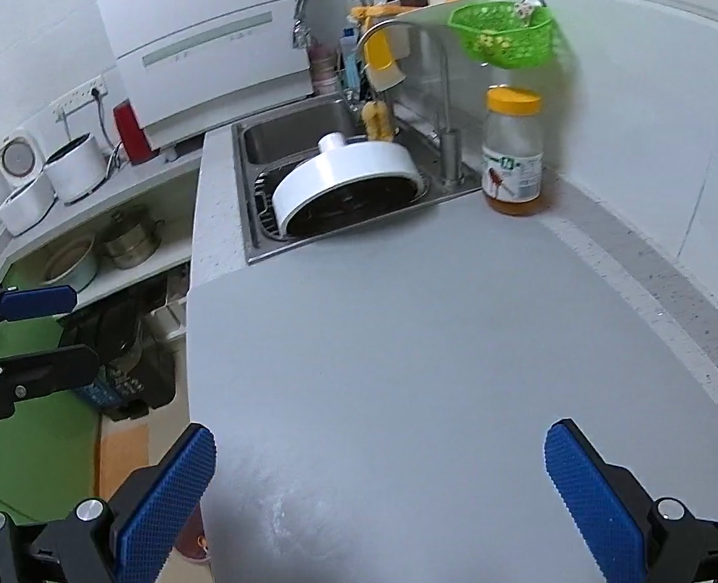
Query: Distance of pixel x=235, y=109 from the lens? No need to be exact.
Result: 110 cm or so.
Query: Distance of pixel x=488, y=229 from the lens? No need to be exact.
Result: 52 cm or so.
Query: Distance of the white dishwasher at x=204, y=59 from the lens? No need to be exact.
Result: 94 cm or so.
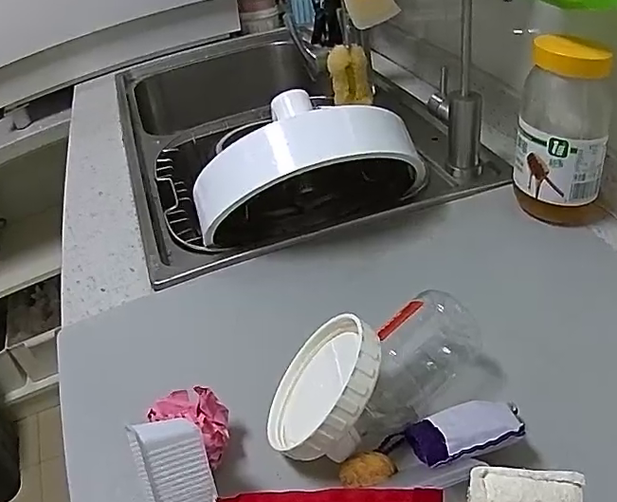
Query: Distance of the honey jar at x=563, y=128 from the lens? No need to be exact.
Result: 48 cm or so.
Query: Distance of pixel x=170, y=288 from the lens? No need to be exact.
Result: 52 cm or so.
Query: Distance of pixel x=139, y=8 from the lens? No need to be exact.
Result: 107 cm or so.
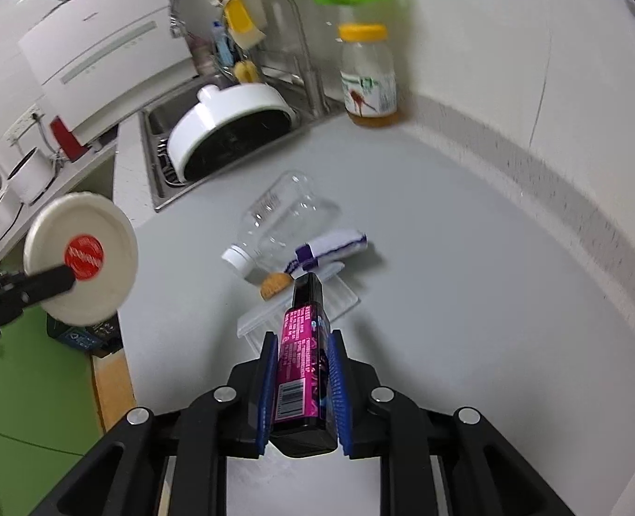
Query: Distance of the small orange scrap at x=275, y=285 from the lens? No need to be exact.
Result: 26 cm or so.
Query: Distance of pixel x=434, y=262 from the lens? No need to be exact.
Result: 28 cm or so.
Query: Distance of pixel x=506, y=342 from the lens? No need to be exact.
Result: 22 cm or so.
